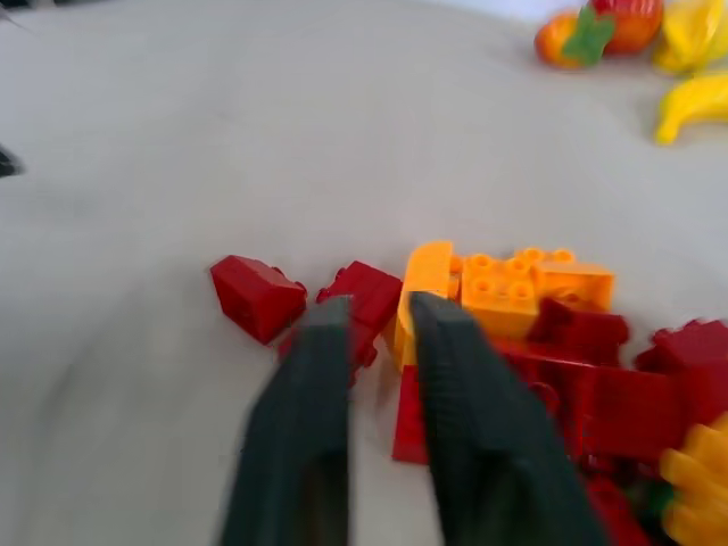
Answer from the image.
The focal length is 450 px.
> Can you see whether the spot at pixel column 531, row 283 or the spot at pixel column 468, row 331 is farther from the camera?
The spot at pixel column 531, row 283, I'd say.
> Which is farther from the spot the photo was taken from, the spot at pixel column 262, row 323 or the spot at pixel column 635, row 139?
The spot at pixel column 635, row 139 is the farther one.
> What is the depth value of the spot at pixel column 217, row 341 in m? A rough figure will do.
The depth is 0.19 m.
> Camera distance of the spot at pixel column 43, row 389 in m? A rough figure will do.
The depth is 0.18 m.
